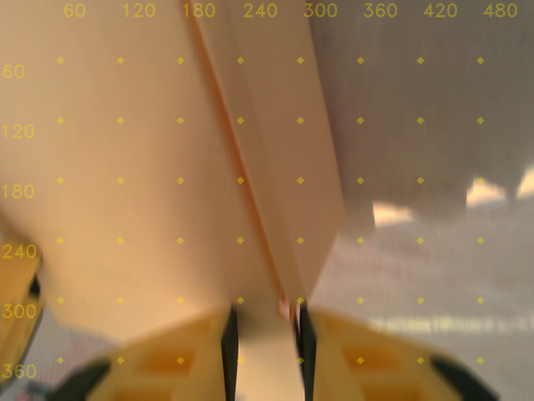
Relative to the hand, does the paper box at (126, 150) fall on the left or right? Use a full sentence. The paper box at (126, 150) lies to the gripper's left.
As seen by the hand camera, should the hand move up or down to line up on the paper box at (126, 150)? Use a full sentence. To point straight at the paper box at (126, 150), the robot's hand shifts in its camera picture up.
